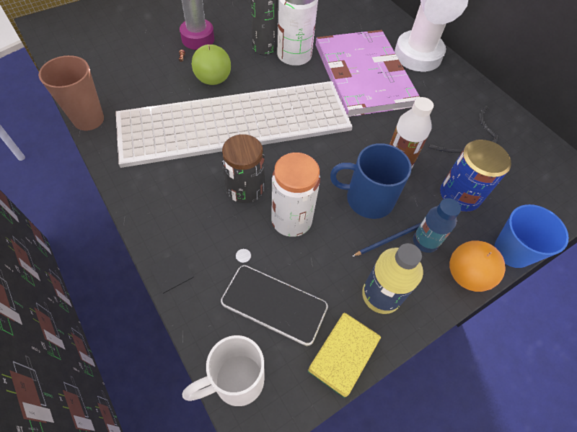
Tell me the distance from the viewpoint to the mug at (231, 372). I need it in millimeters. A rough figure will do. Leave out the unit.
561
I'd like the distance from the camera to the book at (366, 73). I need it in millimeters. A rough figure will do. Leave out the unit.
866
Need the closer of the spot at pixel (560, 335) and the jar at (244, 168) to the camera.
jar at (244, 168)
Depth reading at the cup at (533, 234) (millimeters)? A rough figure will do. Leave out the unit.
672
Are the camera and the spot at pixel (288, 214) separated by more than 800 millimetres? Yes or no?
No
What is the depth value of the spot at pixel (431, 253) (millimeters)? A rough figure will do. Leave out the unit.
674
The spot at pixel (27, 282) is how far from the camera (millimeters)? A rough figure will do. Leave out the unit.
1081
